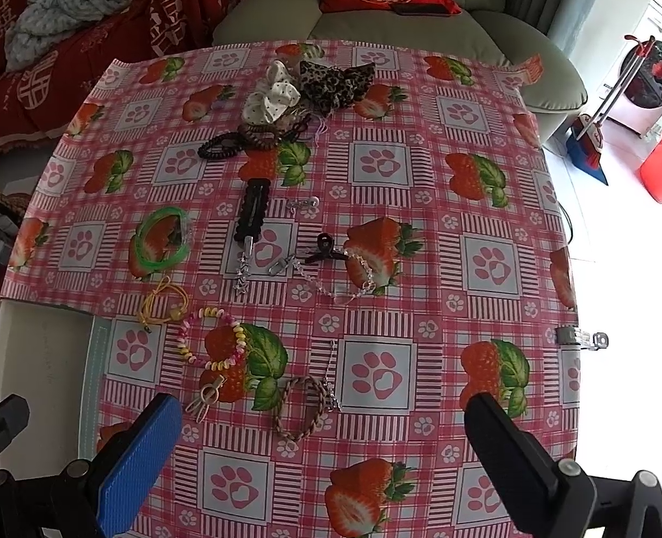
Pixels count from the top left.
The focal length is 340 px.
Question: Find the distance between the surface at (560, 409) and the camera. Tell me briefly.
Answer: 28.6 centimetres.

Question: Please determine how far apart the surface at (532, 81) and the surface at (59, 319) are. Answer in a sentence.
Answer: That's roughly 80.9 centimetres.

Question: Tell me the distance from the viewpoint to the surface at (342, 495). Tell me briefly.
Answer: 25.8 centimetres from the camera.

Question: Estimate depth: the surface at (59, 319). Tell me briefly.
Answer: About 31.2 centimetres from the camera.

